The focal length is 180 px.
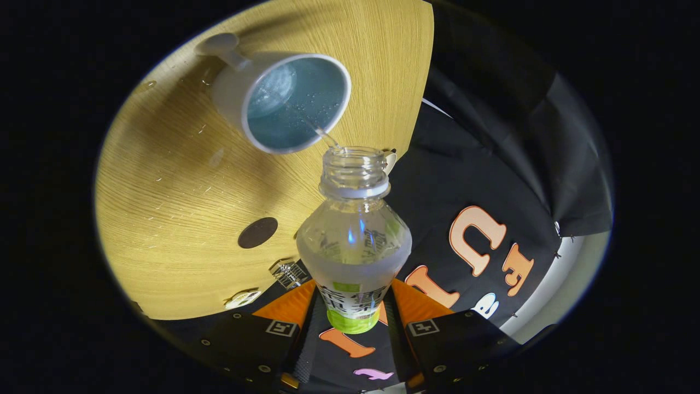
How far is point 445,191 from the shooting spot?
78.4 cm

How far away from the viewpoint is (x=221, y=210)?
248 mm

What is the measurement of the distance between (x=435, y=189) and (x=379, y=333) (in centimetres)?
79.8

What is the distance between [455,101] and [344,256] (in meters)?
1.078

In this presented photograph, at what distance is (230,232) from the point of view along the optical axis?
0.997 feet

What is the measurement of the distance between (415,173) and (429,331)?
33.38 inches

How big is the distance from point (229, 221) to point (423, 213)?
716 millimetres

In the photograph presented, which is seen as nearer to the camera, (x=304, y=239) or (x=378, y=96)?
(x=304, y=239)

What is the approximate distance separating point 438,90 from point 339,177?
1.056m

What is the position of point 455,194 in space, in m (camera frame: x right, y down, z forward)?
(0.488, -0.053, 0.774)

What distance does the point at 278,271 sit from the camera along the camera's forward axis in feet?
1.817

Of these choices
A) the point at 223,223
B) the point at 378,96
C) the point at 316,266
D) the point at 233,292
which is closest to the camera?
the point at 316,266

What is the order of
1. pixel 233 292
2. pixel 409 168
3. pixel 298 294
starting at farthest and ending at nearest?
1. pixel 409 168
2. pixel 233 292
3. pixel 298 294

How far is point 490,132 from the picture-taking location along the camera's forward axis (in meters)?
0.710

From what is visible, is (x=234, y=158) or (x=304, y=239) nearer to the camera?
(x=304, y=239)

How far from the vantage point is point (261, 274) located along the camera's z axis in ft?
1.919

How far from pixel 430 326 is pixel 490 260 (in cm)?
87.7

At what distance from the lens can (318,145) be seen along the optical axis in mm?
332

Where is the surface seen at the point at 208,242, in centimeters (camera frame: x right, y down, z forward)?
(-29.1, 8.7, 26.0)

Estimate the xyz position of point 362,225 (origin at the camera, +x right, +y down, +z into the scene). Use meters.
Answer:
(0.004, 0.011, 0.082)

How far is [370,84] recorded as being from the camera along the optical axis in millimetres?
281

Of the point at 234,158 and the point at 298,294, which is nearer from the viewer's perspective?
the point at 298,294

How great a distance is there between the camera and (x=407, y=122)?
21.95 inches
